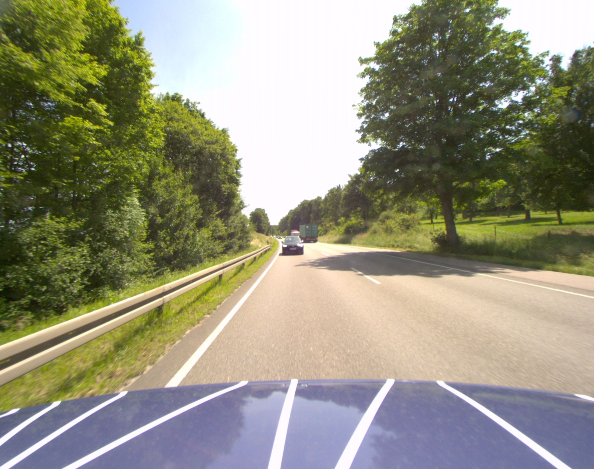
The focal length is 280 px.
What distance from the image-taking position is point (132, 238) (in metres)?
9.68

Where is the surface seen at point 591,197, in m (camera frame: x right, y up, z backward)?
(23.16, 2.87, -22.57)

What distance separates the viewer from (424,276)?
35.1 feet

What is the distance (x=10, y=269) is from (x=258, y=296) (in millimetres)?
5856

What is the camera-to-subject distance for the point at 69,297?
743 cm

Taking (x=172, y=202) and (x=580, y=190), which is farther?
(x=580, y=190)

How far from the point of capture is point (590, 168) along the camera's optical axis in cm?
2027

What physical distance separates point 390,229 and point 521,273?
30874 mm

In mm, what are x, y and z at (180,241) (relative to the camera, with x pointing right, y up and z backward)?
(-5633, -363, -13673)

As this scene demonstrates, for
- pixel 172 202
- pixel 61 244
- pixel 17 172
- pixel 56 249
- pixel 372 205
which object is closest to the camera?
pixel 56 249

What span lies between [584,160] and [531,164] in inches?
240

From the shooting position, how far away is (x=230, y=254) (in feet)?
66.7

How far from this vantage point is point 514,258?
54.6 feet

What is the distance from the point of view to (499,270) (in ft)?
39.6

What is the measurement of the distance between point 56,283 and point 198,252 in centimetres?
711

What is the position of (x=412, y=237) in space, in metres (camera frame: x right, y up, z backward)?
(12.63, -0.39, -31.28)

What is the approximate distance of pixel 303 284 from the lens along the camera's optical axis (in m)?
9.80

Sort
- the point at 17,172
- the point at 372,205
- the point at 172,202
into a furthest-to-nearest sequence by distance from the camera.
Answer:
the point at 372,205, the point at 172,202, the point at 17,172

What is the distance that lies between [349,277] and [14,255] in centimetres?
951

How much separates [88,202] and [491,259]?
1925 centimetres

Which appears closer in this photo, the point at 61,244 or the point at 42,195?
the point at 42,195

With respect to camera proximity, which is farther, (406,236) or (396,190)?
(406,236)

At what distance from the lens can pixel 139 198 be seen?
1239 centimetres
